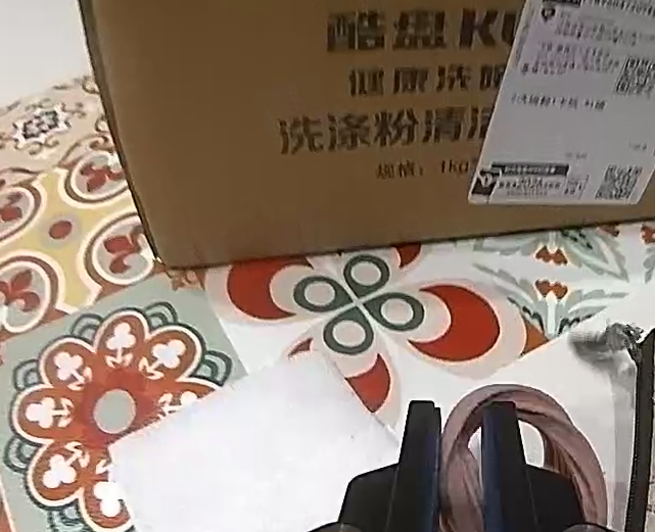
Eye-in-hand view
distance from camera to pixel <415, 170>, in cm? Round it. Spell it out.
Twenty centimetres
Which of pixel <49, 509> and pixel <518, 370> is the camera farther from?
Pixel <518, 370>
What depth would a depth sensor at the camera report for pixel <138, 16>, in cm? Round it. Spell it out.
Sixteen centimetres
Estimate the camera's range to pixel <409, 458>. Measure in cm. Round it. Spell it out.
Ten centimetres
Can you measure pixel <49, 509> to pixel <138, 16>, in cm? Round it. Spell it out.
Fourteen centimetres
